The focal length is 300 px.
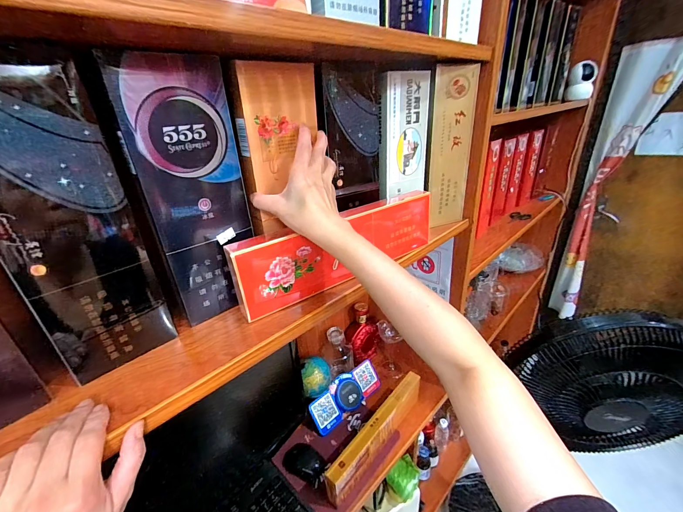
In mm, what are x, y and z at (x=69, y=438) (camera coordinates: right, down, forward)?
(-207, 139, 228)

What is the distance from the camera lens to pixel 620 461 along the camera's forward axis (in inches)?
45.97

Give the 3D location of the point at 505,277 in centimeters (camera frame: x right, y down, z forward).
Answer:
(68.2, 9.0, 124.6)

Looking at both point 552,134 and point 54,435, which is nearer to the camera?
point 54,435

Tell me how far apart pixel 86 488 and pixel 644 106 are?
1.683 metres

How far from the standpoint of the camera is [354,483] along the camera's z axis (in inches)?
24.36

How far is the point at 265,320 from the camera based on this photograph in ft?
1.207

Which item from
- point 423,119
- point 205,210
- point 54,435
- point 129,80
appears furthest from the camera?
point 423,119

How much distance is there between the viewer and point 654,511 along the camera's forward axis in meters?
1.084

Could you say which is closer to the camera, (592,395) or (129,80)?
(129,80)

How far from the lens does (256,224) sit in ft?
1.265

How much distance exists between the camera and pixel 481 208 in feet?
2.886

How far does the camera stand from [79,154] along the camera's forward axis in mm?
247

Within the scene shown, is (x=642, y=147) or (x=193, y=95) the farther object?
(x=642, y=147)

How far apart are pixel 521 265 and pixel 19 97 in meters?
1.415

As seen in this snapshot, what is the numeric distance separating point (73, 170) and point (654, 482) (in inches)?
73.85

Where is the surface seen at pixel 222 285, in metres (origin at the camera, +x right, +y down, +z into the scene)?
(-0.149, 0.037, 0.374)

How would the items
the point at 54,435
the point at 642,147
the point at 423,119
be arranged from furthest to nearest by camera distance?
the point at 642,147 > the point at 423,119 > the point at 54,435

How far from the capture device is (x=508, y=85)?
2.545ft

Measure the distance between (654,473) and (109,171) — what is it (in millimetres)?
1867

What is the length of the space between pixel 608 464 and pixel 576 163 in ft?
3.905

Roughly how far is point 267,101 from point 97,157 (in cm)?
18.1

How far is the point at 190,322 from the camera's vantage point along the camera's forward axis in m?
0.360
